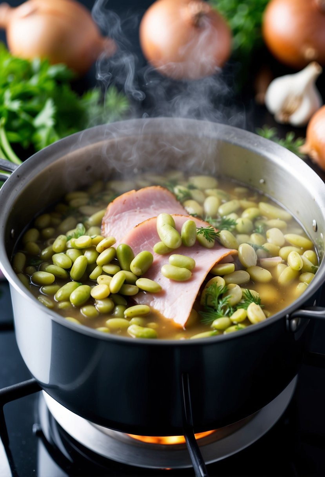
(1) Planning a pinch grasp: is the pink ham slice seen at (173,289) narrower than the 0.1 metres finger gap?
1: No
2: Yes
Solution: 2
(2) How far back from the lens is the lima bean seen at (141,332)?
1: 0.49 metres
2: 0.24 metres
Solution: 1
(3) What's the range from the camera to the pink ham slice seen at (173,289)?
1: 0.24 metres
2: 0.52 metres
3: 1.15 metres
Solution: 2
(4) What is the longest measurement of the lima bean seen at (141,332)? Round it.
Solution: 0.02 metres.
